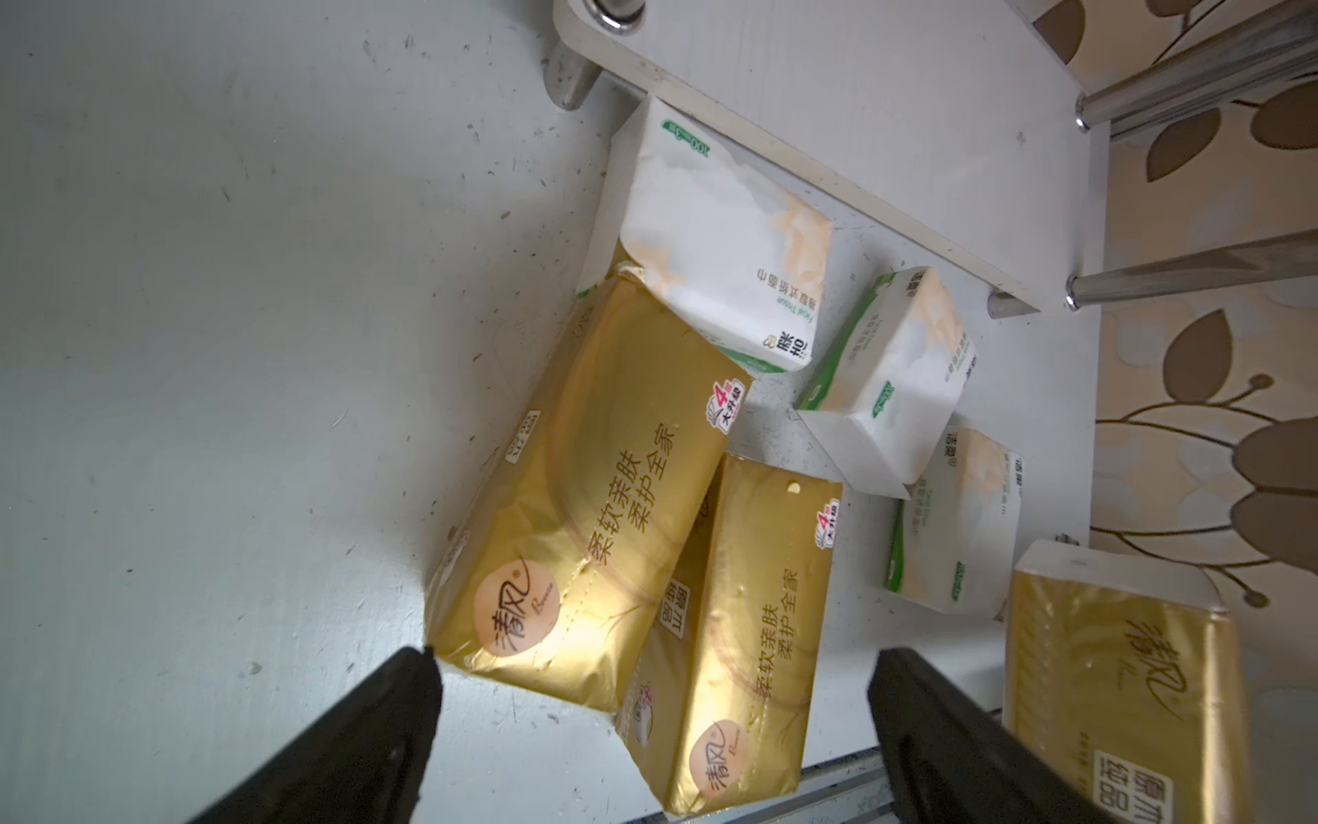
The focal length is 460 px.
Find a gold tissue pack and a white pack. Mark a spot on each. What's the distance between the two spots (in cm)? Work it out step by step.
Gold tissue pack: pixel (546, 588), depth ≈ 17.0 cm
White pack: pixel (725, 244), depth ≈ 23.3 cm
Difference in the image plane ≈ 15.9 cm
Depth difference = 23.3 − 17.0 = 6.3 cm
Straight-line distance = √(difference in the image plane² + depth difference²) = √(15.9² + 6.3²) = 17.1 cm
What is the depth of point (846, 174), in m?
0.266
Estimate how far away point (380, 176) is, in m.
0.209
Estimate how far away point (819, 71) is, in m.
0.254
